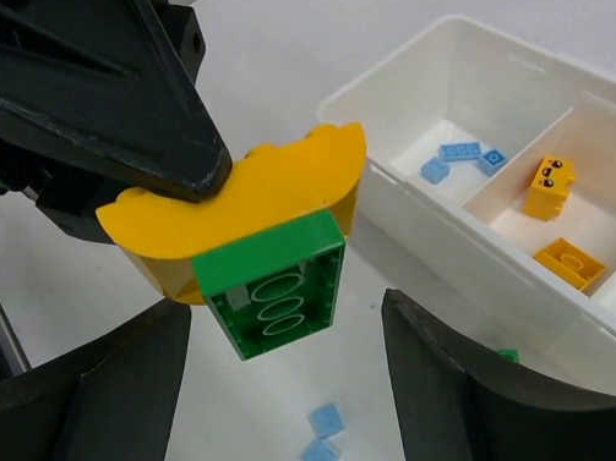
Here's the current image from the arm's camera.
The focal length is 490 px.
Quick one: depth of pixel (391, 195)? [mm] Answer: About 307 millimetres
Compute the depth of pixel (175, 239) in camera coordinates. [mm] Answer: About 103 millimetres
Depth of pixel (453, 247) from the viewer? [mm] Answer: About 286 millimetres
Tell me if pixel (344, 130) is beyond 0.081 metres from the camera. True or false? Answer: True
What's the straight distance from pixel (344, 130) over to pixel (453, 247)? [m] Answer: About 0.192 metres
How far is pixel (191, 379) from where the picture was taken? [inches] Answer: About 13.1 inches
